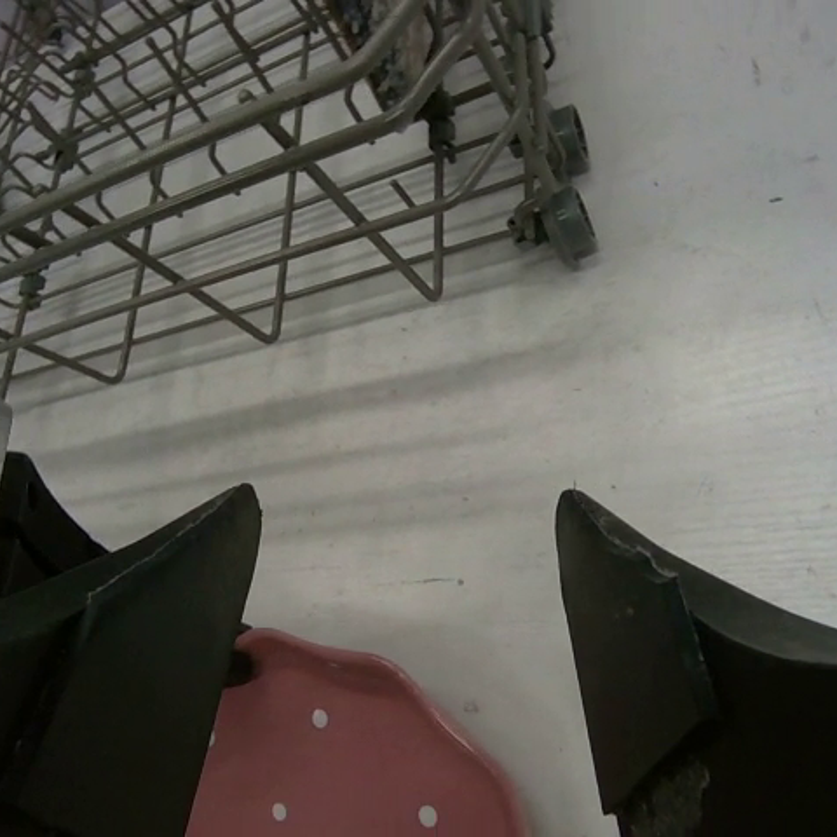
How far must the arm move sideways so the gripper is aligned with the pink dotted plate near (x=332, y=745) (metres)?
Left 0.031 m
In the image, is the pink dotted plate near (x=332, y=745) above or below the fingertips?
Below
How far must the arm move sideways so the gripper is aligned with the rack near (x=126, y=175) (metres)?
Left 0.088 m
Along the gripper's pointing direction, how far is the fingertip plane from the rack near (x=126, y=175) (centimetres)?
10.8 cm
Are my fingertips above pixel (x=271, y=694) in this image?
Yes
